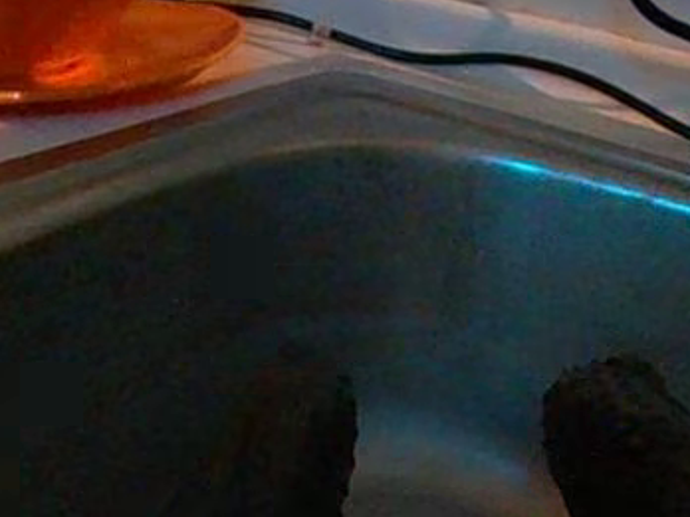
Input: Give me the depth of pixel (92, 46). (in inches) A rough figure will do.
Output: 14 in
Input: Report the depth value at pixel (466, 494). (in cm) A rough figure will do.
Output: 38 cm
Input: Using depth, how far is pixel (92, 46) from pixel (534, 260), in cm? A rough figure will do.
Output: 21 cm
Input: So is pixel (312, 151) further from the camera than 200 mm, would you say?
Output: Yes
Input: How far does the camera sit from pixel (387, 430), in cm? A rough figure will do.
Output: 39 cm
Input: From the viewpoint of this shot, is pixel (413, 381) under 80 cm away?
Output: Yes
